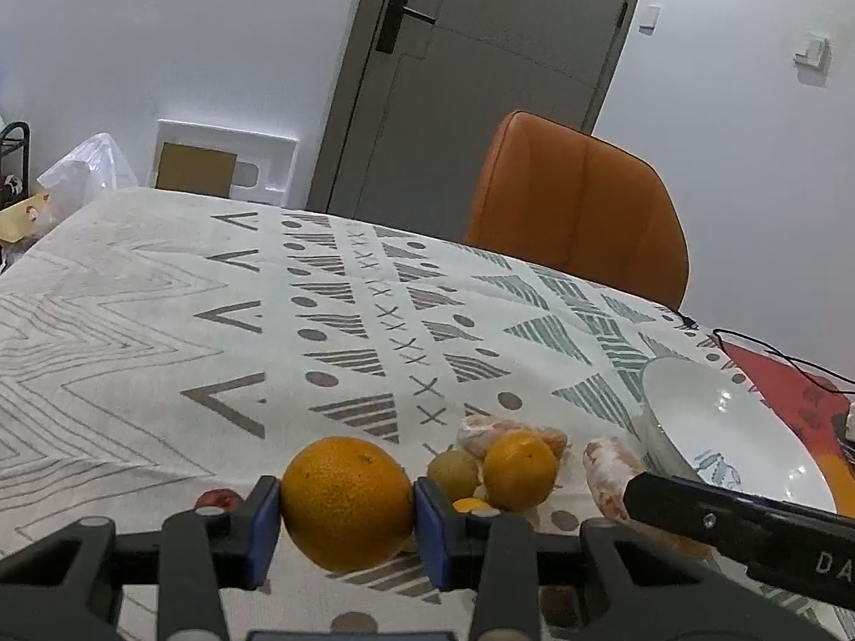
(1) Which side should I shove the rack near (16, 135) from, left or right, so it slides out of the frame across the more distant side edge?
Solution: left
(2) The rack near (16, 135) would vanish from the frame earliest under a pan in which direction, right or left?
Solution: right
